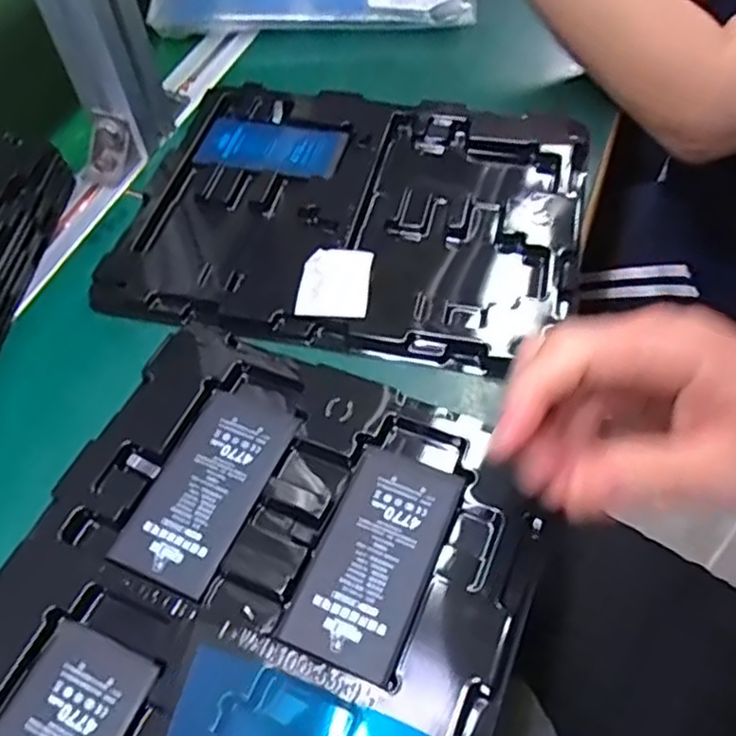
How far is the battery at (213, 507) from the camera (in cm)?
33.2
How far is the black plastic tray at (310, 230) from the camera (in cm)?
43.4
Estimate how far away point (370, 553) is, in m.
0.303
